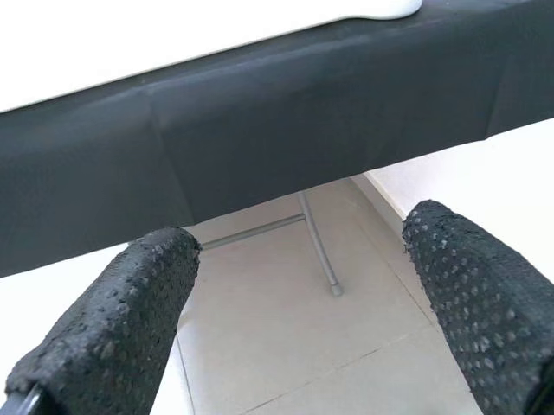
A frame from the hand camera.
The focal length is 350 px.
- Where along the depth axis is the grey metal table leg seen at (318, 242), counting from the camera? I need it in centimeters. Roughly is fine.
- The grey metal table leg seen at (318, 242) sits about 101 cm away.
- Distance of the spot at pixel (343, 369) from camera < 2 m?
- yes
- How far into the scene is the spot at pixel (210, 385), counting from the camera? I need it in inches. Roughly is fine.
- The camera is 32 in from the spot at pixel (210, 385).
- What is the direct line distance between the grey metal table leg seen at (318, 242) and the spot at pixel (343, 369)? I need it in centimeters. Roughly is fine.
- Around 34 cm, point to point.
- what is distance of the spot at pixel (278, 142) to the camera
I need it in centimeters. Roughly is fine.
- 32 cm from the camera.
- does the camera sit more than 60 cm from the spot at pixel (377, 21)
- no
